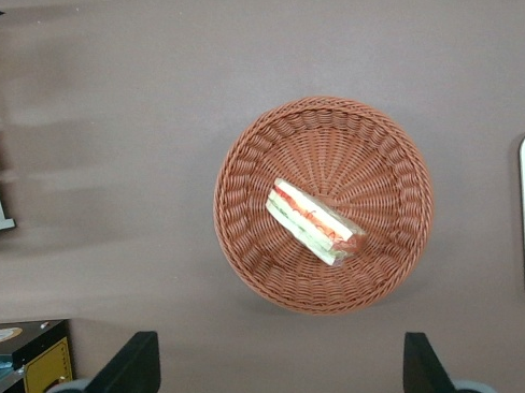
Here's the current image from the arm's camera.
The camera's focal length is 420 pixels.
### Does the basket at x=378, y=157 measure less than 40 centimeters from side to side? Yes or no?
Yes

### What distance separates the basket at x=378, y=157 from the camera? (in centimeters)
59.1 centimeters

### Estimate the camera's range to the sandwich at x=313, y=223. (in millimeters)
512 millimeters

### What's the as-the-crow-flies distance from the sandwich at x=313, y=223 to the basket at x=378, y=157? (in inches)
5.9 inches

